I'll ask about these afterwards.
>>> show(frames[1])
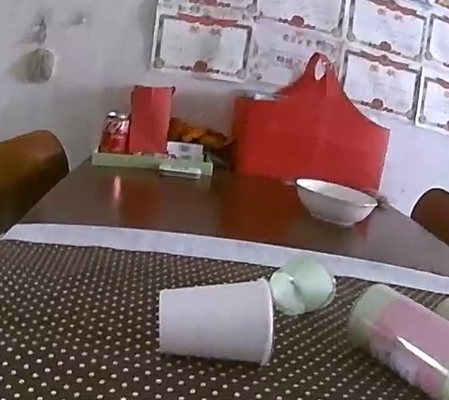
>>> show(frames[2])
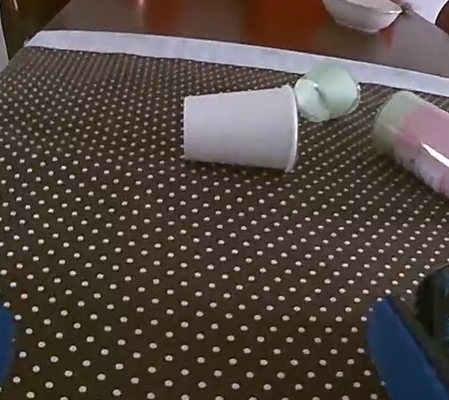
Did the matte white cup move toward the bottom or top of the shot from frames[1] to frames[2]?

top

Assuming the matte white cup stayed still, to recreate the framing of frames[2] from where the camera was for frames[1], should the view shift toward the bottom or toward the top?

toward the bottom

